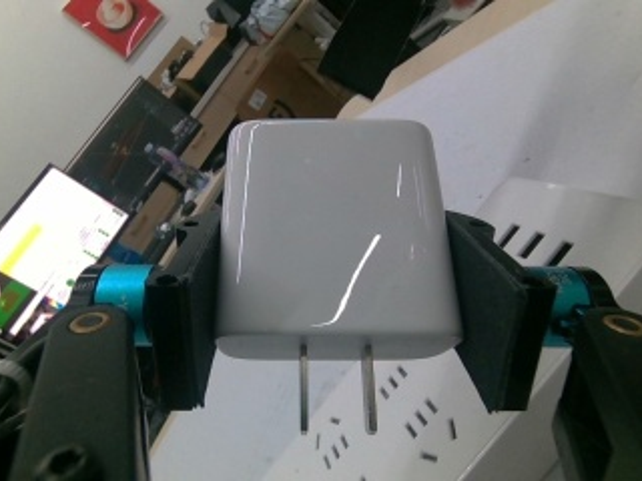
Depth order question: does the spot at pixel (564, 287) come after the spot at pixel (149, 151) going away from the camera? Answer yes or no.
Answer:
no
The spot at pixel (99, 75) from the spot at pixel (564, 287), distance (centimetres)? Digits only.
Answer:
327.2
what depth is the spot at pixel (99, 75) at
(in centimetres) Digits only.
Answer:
276.3
